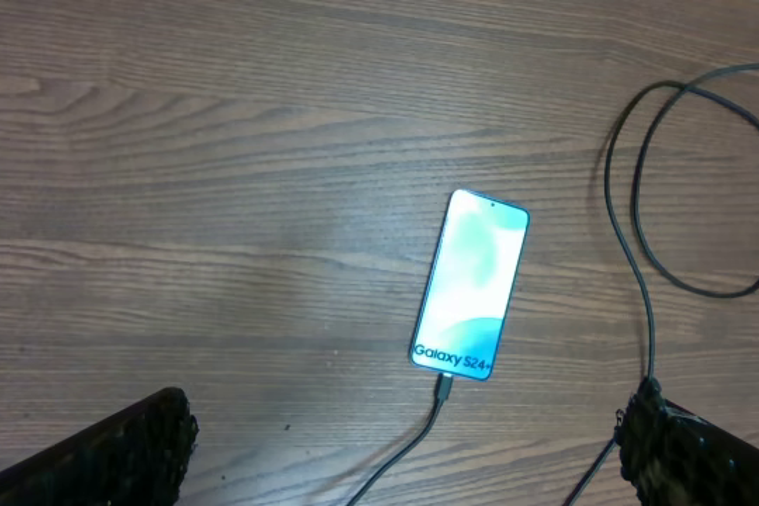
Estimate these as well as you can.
From the fingertips, the distance to the phone located at <485, 226> comes to 0.32 meters.
